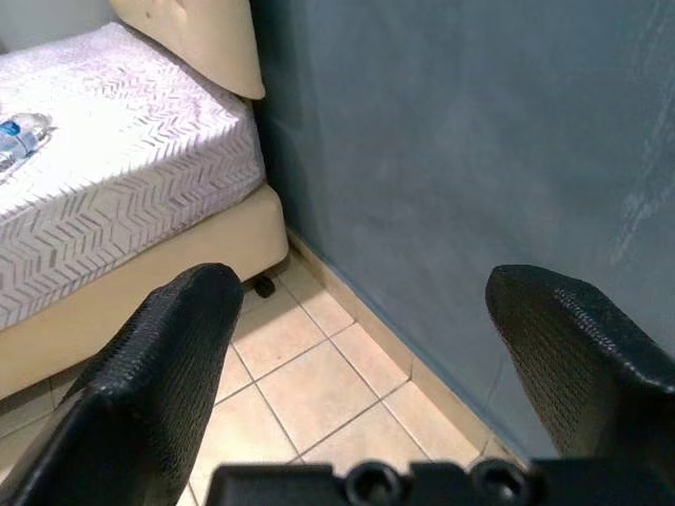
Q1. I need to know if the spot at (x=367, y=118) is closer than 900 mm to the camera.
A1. yes

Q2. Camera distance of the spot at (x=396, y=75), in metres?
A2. Its depth is about 0.526 m.

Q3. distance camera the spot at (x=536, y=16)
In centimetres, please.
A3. Maybe 35.1 cm.

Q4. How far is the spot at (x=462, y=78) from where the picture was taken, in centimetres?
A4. Roughly 44.3 cm.

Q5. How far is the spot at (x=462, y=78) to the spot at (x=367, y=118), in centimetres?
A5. Looks like 19.7 cm.

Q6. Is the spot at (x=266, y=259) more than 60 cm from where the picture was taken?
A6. yes

